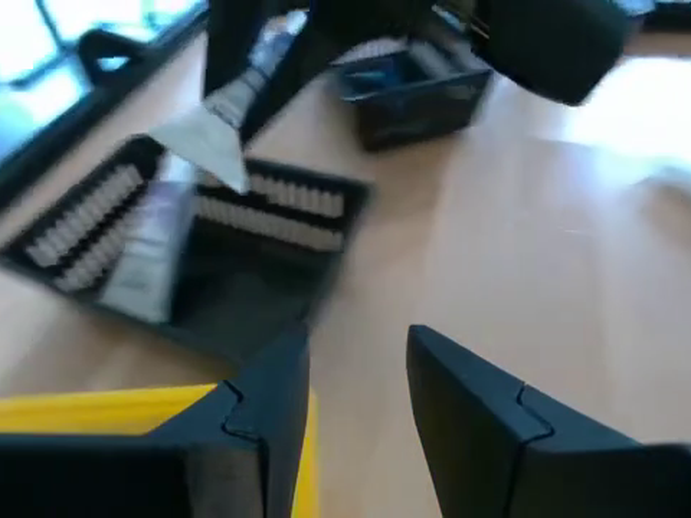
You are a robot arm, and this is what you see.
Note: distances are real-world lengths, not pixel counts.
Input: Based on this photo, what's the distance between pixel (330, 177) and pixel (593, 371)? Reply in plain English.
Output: Taking depth into account, pixel (330, 177) and pixel (593, 371) are 0.153 metres apart.
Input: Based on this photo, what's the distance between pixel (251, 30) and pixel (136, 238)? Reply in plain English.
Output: Taking depth into account, pixel (251, 30) and pixel (136, 238) are 0.128 metres apart.
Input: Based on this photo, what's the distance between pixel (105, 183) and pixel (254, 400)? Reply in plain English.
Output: Taking depth into account, pixel (105, 183) and pixel (254, 400) are 0.232 metres apart.
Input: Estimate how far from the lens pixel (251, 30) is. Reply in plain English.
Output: The range from the camera to pixel (251, 30) is 0.162 metres.
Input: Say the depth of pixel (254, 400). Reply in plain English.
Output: Measured from the camera, pixel (254, 400) is 0.067 metres away.
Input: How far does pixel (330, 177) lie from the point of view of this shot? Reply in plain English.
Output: The distance between the lens and pixel (330, 177) is 0.236 metres.
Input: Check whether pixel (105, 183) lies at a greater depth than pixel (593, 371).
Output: Yep.
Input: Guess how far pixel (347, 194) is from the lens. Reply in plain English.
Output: In camera coordinates, pixel (347, 194) has a depth of 0.237 metres.
